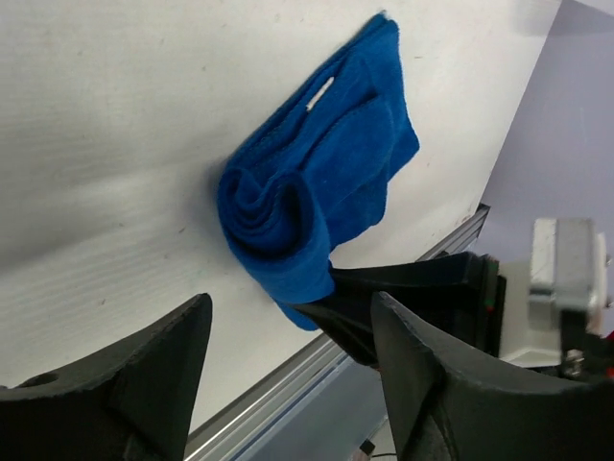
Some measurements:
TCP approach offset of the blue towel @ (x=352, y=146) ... 129 millimeters.
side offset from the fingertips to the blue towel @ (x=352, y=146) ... Right by 35 millimeters.
